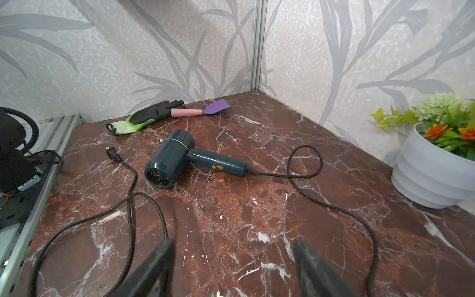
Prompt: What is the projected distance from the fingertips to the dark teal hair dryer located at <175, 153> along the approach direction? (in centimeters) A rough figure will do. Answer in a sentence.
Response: The axial distance from the jaws to the dark teal hair dryer located at <175, 153> is 24 cm.

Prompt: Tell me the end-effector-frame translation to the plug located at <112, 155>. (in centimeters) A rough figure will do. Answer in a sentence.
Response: The hand-frame displacement from the fingertips to the plug located at <112, 155> is 29 cm to the left, 10 cm down and 29 cm forward.

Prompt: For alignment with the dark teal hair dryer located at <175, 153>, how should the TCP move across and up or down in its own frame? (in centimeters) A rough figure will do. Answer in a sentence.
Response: Aligning the claw with the dark teal hair dryer located at <175, 153> in the gripper's own frame takes 12 cm to the left and 7 cm down.

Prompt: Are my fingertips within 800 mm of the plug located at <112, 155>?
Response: Yes

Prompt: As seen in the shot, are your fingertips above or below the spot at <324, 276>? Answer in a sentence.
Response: The fingertips appear above the spot at <324, 276> in the shot.

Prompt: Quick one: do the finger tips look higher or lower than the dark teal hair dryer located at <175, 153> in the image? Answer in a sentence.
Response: In the image, the finger tips appear lower than the dark teal hair dryer located at <175, 153>.

